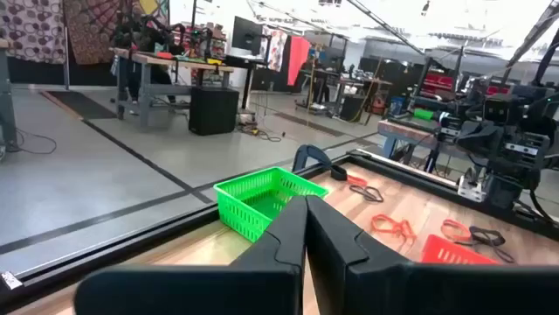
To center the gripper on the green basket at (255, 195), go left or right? Left.
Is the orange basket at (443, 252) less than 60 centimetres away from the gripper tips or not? Yep.
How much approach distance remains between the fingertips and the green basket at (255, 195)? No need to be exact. Approx. 33 centimetres.
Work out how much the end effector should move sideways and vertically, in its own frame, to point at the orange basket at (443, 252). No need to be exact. Right: 20 centimetres / down: 19 centimetres.
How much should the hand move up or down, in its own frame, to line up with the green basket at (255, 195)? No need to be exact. Down: 16 centimetres.
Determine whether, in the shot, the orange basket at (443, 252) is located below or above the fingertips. Below.
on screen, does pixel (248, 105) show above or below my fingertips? Above.
